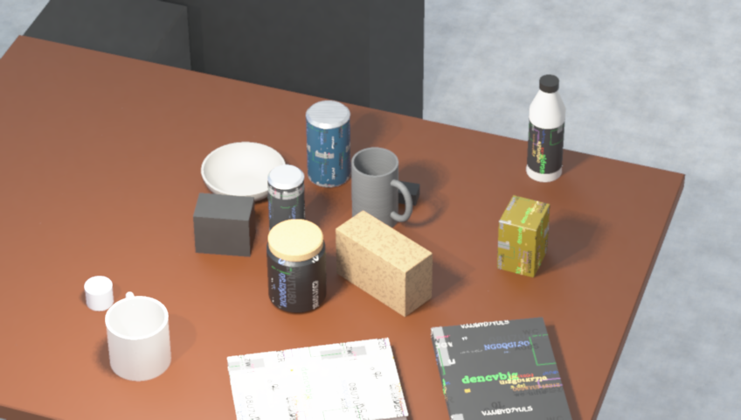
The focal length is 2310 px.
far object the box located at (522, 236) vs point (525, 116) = point (525, 116)
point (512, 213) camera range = 3.3 m
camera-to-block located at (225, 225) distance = 3.4 m
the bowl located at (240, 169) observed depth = 3.5 m
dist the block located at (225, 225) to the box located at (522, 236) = 0.4 m
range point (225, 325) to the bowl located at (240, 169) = 0.3 m
